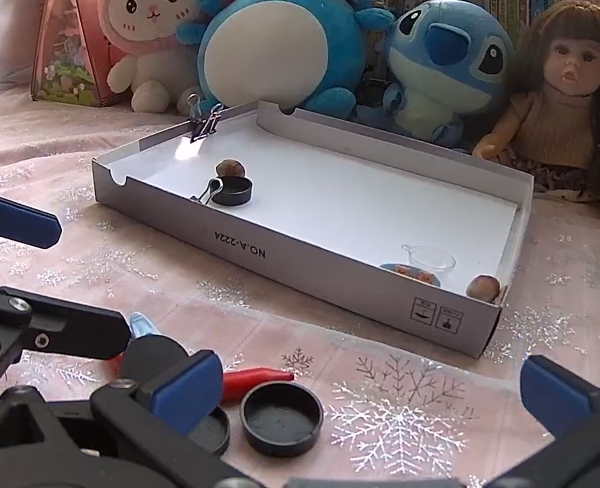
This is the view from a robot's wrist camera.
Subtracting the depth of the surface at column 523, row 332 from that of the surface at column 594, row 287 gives 38 mm.
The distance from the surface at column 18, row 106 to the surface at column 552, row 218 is 719 mm.
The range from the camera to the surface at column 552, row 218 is 385 mm.
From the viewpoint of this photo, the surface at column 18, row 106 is 598 mm away.
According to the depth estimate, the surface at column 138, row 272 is 272 mm from the camera.
